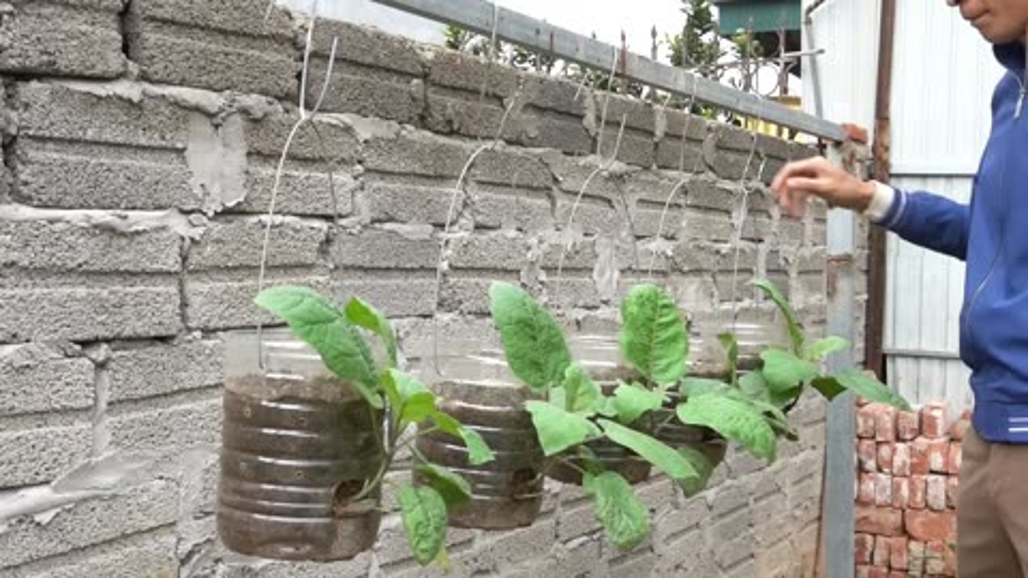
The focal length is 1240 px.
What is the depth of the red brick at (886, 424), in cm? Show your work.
Endpoints: (884, 404), (884, 441)
Physical span ≈ 13.4 cm
Apparent span = 441 - 404 = 37 px
Distance from the camera = focal length · physical span / apparent span = 1240 · 13.4 / 37 = 449.1 cm
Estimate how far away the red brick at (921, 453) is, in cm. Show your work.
Endpoints: (921, 437), (919, 473)
Physical span ≈ 13.1 cm
Apparent span = √((921 - 919)² + (473 - 437)²) = 36 px
Distance from the camera = focal length · physical span / apparent span = 1240 · 13.1 / 36 = 451.2 cm
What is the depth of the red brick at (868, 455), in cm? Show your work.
Endpoints: (866, 438), (866, 471)
Physical span ≈ 11.8 cm
Apparent span = 471 - 438 = 33 px
Distance from the camera = focal length · physical span / apparent span = 1240 · 11.8 / 33 = 443.4 cm
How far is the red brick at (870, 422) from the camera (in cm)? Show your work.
Endpoints: (870, 402), (870, 438)
Physical span ≈ 13.0 cm
Apparent span = 438 - 402 = 36 px
Distance from the camera = focal length · physical span / apparent span = 1240 · 13.0 / 36 = 447.8 cm
